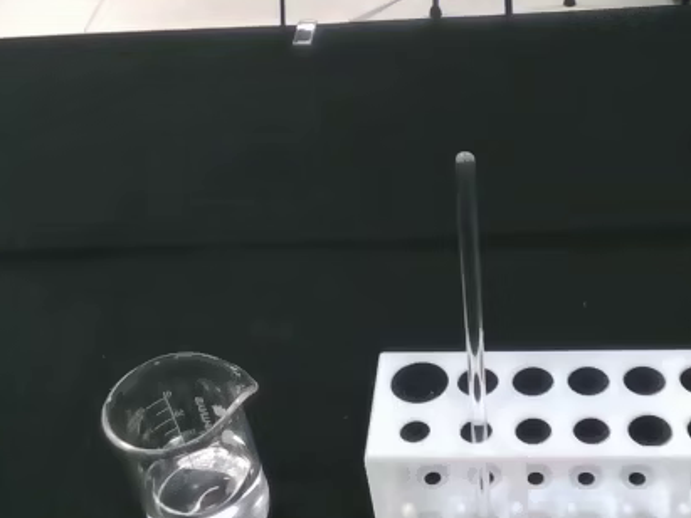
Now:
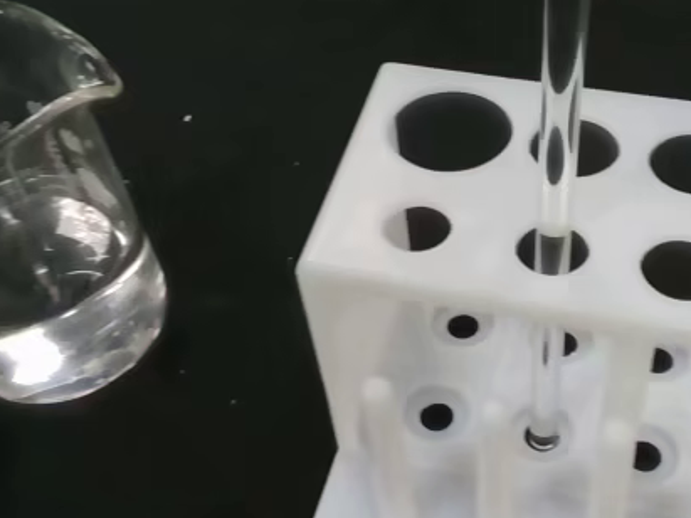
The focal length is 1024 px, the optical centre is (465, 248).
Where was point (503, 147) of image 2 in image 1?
[445, 387]
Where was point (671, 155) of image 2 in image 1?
[521, 378]
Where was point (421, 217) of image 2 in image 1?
[415, 426]
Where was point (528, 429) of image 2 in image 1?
out of view
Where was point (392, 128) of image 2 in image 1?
[392, 385]
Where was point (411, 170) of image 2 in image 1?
[406, 404]
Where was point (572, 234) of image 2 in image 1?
[486, 423]
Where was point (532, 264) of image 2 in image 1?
[470, 439]
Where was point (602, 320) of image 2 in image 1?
[502, 458]
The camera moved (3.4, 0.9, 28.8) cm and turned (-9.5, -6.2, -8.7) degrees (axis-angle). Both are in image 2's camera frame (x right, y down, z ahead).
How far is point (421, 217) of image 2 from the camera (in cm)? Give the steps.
Same point in image 1: (415, 426)
Lens distortion: small
Without the rotation = (415, 426) rotated by (9.5, 6.2, 8.7) degrees = (512, 254)
Parallax in x = 512 − 421 = 91 px
Pixels from centre = 512 − 465 = 47 px
Depth = (focal length × move right − pixels from centre × move ahead) ÷ parallax = (1024 × 3.4 − 47 × 28.8) ÷ 91 = (3481.6 − 1353.6) ÷ 91 = 2128 ÷ 91 = 23.4 cm
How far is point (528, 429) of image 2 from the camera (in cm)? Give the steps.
Same point in image 1: out of view, so can't triangulate
Depth ≈ 28.9 cm
